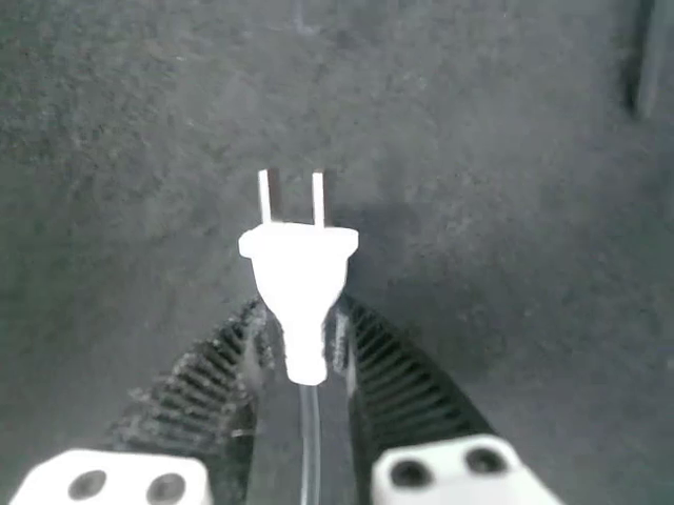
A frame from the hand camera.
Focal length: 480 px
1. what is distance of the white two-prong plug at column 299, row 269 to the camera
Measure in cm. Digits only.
11.0
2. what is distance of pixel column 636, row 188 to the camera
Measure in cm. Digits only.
12.6
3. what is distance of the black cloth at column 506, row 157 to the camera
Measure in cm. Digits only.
12.4
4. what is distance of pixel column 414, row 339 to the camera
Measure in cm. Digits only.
14.2
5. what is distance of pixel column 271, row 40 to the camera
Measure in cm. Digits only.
11.6
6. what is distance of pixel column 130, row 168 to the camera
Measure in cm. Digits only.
12.7
